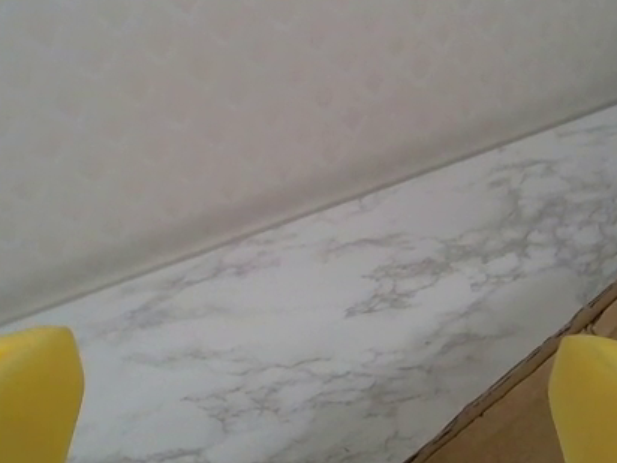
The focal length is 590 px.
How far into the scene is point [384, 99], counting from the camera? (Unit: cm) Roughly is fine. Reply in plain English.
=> In camera coordinates, point [384, 99] has a depth of 68cm.
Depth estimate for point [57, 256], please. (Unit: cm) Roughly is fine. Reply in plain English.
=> Relative to the camera, point [57, 256] sits at a depth of 61cm.
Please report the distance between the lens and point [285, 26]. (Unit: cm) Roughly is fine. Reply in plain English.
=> The picture puts point [285, 26] at a depth of 58cm.
